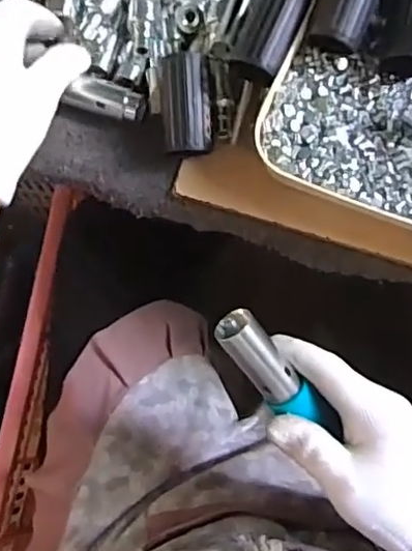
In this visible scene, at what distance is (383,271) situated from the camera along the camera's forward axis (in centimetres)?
41.0

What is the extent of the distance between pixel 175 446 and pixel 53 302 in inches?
8.25

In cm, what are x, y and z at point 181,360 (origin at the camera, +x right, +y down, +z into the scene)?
(-2.3, 8.1, 56.4)

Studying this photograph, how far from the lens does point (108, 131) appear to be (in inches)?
16.87

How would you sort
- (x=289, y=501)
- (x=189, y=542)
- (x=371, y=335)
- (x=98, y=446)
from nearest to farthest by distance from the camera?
(x=189, y=542), (x=289, y=501), (x=98, y=446), (x=371, y=335)

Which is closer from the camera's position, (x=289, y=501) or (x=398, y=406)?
(x=398, y=406)

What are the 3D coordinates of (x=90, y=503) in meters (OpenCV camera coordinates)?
(-0.095, 0.188, 0.485)

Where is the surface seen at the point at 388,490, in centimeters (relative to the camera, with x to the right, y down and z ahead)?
(10.1, 11.8, 32.1)

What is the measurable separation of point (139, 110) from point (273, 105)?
104mm

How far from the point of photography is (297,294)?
41.11 inches

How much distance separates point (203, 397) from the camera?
557 millimetres

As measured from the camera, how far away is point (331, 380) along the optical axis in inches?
13.58

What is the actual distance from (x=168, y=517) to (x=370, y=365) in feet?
2.06

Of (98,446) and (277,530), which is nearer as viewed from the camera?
(277,530)

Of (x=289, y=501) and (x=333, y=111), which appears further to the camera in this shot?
(x=289, y=501)

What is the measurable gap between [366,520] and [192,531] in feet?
0.44

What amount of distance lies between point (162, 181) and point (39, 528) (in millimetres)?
322

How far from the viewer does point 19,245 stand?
708 mm

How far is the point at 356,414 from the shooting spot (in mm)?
337

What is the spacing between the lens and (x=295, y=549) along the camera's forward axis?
347mm

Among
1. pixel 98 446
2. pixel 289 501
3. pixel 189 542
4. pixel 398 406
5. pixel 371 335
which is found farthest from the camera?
pixel 371 335

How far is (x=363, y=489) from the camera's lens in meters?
0.32

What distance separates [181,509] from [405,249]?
25.3 cm
